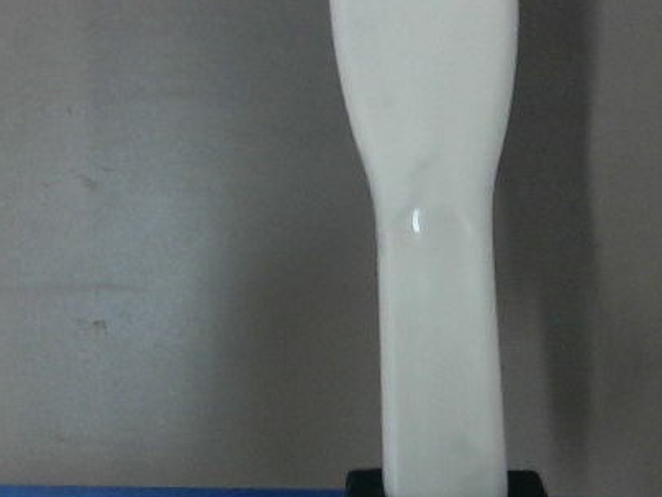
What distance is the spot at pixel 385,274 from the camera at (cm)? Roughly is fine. About 15 centimeters
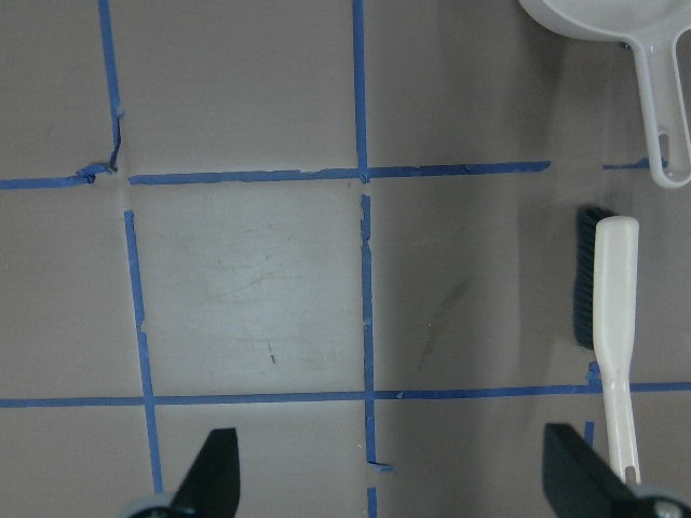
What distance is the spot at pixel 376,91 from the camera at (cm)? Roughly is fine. About 48 centimeters
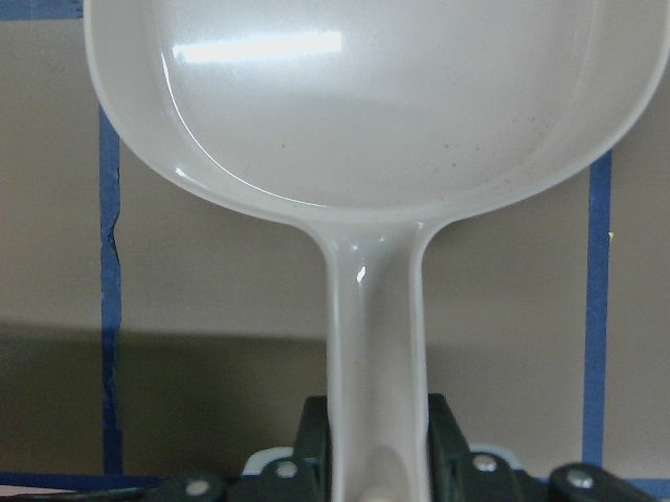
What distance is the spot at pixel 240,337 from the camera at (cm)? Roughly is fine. About 24 centimeters
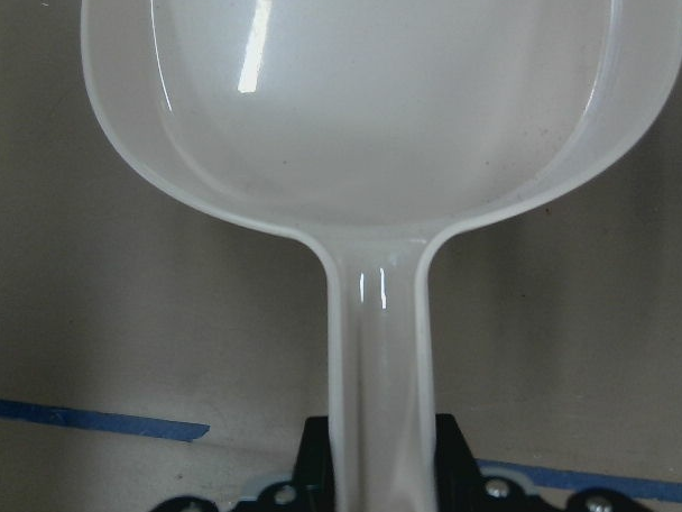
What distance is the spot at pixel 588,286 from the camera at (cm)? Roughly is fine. About 27 centimeters
